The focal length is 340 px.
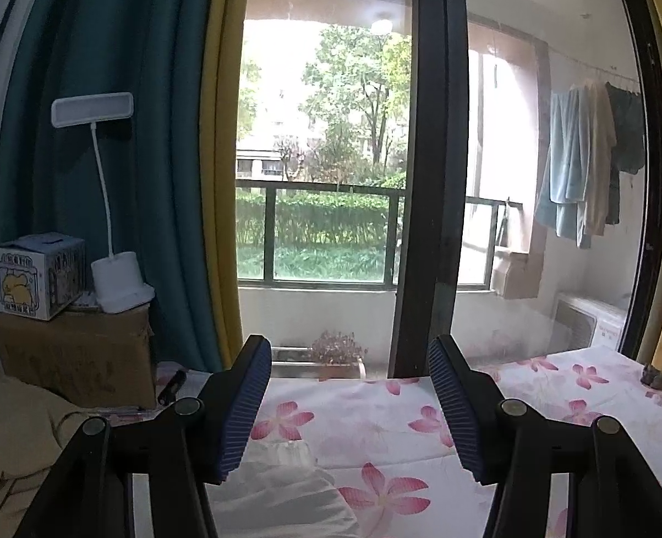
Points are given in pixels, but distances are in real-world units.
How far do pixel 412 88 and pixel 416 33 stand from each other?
12.1cm

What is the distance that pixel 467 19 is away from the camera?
52.7 cm

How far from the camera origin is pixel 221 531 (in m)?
0.22

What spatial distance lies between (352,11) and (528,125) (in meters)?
0.48

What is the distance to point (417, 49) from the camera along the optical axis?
1.725 feet

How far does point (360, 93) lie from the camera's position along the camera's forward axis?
594mm

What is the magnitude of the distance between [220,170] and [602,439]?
475 millimetres

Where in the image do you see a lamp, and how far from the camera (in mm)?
[121, 277], 503 mm

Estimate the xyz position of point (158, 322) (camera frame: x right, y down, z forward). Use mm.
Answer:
(-299, 96, 533)

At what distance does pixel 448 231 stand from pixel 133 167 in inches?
22.56

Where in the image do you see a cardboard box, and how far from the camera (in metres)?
[74,360], 0.364 metres

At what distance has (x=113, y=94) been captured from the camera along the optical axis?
415 millimetres

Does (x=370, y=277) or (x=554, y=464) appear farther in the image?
(x=370, y=277)

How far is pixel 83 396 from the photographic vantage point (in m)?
0.37

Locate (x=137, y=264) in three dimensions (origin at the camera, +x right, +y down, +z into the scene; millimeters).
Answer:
(-342, -4, 533)

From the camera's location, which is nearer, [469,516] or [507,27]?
[469,516]

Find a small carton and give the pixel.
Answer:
(36, 280)

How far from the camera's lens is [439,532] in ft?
0.86

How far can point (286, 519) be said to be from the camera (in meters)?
0.24

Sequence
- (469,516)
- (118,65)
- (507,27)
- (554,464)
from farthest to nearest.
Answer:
(507,27), (118,65), (469,516), (554,464)
